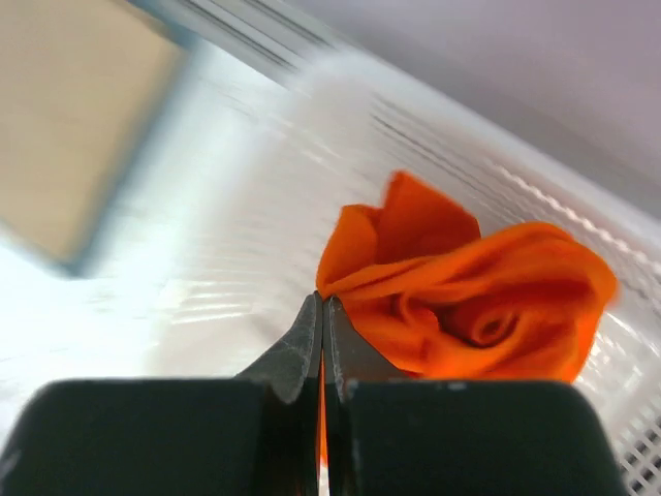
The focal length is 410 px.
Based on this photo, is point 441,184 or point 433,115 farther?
point 441,184

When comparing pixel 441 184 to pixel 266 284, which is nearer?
pixel 441 184

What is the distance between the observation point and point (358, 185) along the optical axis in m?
0.328

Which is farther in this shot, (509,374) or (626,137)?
(626,137)

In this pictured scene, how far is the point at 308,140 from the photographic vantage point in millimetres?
315

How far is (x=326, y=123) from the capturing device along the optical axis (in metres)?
0.297

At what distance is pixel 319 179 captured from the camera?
333mm

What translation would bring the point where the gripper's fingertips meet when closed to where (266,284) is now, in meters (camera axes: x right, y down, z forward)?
(-0.052, 0.010, 0.202)

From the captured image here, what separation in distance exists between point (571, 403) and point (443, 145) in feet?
0.791

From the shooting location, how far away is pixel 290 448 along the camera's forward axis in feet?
0.172

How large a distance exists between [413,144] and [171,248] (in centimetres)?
23.4

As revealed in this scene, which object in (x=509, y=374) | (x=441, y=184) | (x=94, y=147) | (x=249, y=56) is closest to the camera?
(x=509, y=374)

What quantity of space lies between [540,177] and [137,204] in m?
0.333

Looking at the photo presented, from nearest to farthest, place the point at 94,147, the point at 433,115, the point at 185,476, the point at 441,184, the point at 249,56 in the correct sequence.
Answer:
1. the point at 185,476
2. the point at 433,115
3. the point at 441,184
4. the point at 94,147
5. the point at 249,56

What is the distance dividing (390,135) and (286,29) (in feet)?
0.449

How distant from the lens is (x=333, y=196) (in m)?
0.333

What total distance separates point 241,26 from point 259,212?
162 millimetres

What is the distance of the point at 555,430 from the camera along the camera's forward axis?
31 mm

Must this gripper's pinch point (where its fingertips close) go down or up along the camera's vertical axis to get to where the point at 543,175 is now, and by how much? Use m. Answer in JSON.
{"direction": "up", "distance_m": 0.064}

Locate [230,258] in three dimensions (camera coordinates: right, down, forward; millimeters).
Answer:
(-87, 9, 358)

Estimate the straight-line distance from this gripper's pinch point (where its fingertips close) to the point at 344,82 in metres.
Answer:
0.154

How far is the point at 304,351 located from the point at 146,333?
0.338 m

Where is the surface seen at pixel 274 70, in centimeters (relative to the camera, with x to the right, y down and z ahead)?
(-4.6, -15.1, 34.0)

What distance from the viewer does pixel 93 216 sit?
378mm

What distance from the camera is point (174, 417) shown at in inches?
1.26

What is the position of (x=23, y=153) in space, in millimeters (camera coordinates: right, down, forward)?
(-251, -78, 327)

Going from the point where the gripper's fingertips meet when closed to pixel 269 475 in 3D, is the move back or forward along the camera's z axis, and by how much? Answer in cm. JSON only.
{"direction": "back", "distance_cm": 10.8}
